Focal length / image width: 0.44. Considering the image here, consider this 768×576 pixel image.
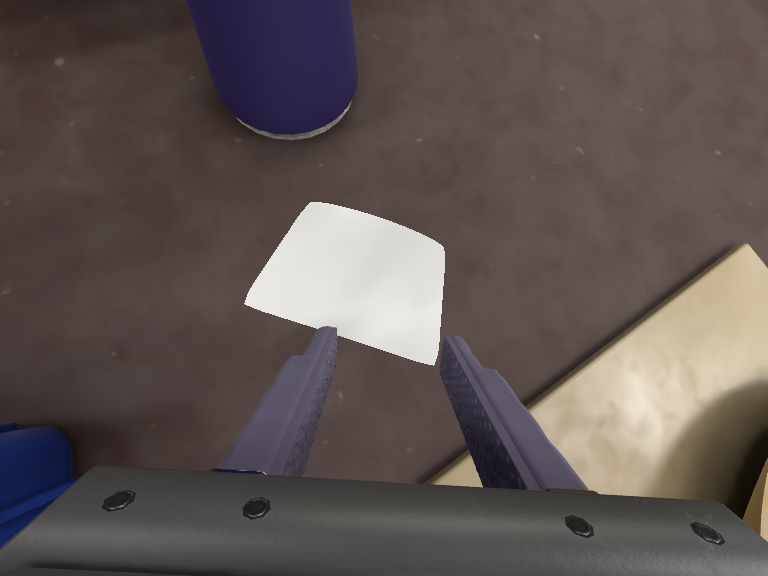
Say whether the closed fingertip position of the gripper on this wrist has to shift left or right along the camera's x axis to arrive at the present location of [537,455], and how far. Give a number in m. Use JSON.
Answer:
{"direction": "right", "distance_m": 0.040}

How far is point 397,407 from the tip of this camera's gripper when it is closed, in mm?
86

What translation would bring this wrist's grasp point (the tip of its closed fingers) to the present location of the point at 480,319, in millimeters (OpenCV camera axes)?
(76, -10, 86)

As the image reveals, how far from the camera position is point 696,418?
0.280 meters

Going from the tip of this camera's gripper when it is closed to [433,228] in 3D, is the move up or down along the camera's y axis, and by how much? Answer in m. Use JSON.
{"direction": "up", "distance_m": 0.087}

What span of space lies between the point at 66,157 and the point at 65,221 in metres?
0.055

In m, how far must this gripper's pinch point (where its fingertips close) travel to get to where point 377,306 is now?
0.082

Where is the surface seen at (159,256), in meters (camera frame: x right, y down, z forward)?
(-0.175, -0.025, 0.276)

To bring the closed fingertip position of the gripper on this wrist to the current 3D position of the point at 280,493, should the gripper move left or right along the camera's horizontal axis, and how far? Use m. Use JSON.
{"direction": "left", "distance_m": 0.023}

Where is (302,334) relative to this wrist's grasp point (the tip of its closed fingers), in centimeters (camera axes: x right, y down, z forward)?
(-6.6, 0.0, 6.9)

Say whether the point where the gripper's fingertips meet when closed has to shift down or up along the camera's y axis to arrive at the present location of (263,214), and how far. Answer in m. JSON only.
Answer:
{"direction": "up", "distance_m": 0.097}

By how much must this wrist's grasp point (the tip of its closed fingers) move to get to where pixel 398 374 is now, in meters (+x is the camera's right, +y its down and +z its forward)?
(0.008, 0.031, 0.071)

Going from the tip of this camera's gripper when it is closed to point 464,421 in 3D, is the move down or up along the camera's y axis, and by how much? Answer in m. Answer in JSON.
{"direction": "down", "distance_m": 0.020}

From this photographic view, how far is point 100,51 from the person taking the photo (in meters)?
0.305

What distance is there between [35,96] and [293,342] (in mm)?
296

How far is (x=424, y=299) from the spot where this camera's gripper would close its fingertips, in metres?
0.093

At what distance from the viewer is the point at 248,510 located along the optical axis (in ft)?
0.204

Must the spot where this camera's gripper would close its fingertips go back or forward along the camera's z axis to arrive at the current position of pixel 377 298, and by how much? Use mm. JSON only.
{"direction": "forward", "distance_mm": 80}

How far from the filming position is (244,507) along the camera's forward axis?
63 millimetres

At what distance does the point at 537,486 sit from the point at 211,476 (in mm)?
77
